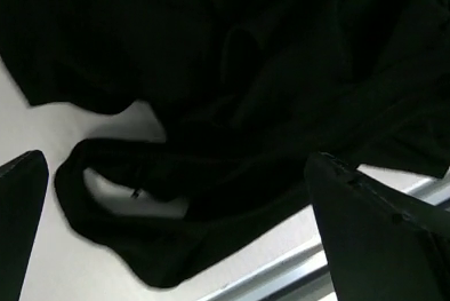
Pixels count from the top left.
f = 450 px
Question: By how much, and which way, is the black fabric at <252, 24> off to the side of the gripper?
Answer: Right by 3.5 centimeters

